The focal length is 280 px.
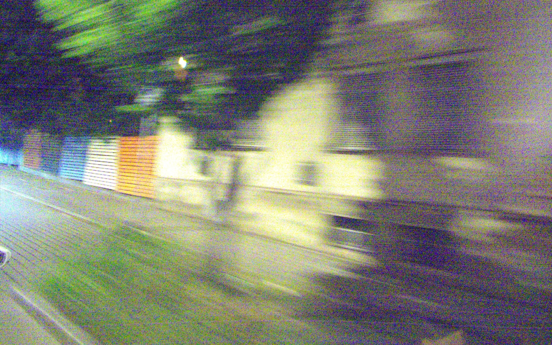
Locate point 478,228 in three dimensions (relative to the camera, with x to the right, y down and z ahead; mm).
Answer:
(3002, 689, 4238)

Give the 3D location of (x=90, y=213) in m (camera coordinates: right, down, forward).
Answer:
(-4.39, 0.75, 6.68)

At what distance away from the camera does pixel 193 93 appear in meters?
3.16

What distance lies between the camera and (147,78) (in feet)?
7.83

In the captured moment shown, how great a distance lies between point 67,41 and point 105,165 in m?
8.82

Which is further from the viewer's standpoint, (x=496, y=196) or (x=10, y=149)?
(x=10, y=149)

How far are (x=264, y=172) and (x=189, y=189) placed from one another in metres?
2.39

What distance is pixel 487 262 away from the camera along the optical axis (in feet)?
13.7

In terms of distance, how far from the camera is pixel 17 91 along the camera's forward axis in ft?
48.5

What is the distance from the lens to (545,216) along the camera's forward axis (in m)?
3.94

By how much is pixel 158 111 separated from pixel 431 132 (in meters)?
4.34

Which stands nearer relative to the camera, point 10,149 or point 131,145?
point 131,145

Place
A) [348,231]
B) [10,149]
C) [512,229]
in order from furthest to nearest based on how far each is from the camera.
[10,149] → [348,231] → [512,229]

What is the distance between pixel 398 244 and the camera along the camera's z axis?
487 centimetres

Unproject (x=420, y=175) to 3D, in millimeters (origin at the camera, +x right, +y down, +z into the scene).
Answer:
(2403, -77, 4769)

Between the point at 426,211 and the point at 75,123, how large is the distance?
41.3ft

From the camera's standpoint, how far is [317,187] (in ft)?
18.6

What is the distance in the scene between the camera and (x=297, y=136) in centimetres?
596

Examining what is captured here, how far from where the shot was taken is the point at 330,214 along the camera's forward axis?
214 inches

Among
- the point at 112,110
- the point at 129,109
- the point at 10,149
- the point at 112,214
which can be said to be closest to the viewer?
the point at 129,109

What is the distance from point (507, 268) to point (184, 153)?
7.17 m

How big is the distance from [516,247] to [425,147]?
6.17 ft

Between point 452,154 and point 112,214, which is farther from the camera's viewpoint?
point 112,214
